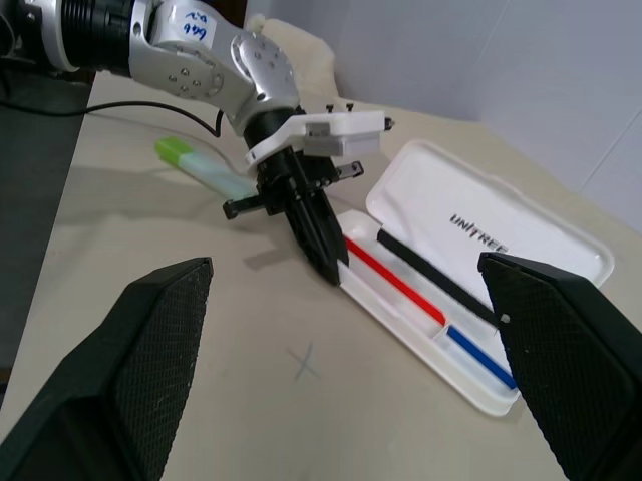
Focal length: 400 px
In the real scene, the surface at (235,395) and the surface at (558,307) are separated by 7.7 inches, point to point.
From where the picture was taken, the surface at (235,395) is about 8.9 inches away.
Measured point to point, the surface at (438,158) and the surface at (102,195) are 11.3 inches apart.
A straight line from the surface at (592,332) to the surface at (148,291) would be 3.1 inches long.
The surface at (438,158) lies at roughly 13.4 inches from the camera.
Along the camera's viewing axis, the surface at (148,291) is 2.9 inches out.
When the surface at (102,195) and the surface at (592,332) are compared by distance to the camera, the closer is the surface at (592,332).
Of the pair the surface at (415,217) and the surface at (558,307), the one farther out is the surface at (415,217).
